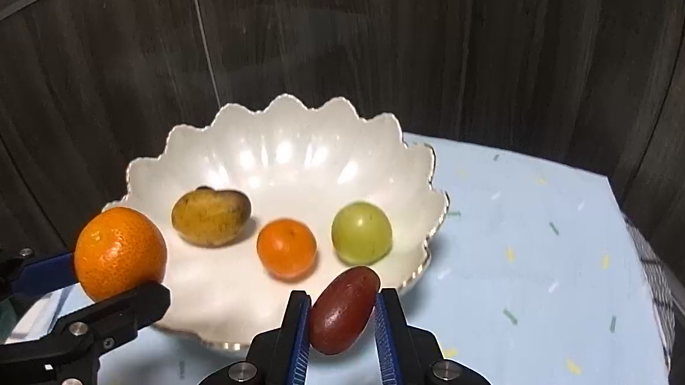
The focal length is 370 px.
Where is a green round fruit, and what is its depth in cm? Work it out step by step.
Pixel: (362, 231)
Opposite edges: (331, 234), (392, 232)
Size in pixels = √((392 - 331)² + (234 - 232)²) = 61 px
Real size ≈ 4.6 cm
Depth = focal length · real size / size in pixels = 370 · 4.6 / 61 = 27.9 cm
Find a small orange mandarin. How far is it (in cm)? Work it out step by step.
Pixel: (287, 248)
Opposite edges: (260, 260), (315, 240)
Size in pixels = √((315 - 260)² + (260 - 240)²) = 59 px
Real size ≈ 4.6 cm
Depth = focal length · real size / size in pixels = 370 · 4.6 / 59 = 28.8 cm
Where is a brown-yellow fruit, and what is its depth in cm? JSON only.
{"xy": [211, 216], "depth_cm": 29.7}
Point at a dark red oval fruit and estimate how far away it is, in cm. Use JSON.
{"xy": [344, 310], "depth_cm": 10.9}
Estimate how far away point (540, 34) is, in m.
0.422
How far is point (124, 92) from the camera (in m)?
0.469
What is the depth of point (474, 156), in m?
0.405
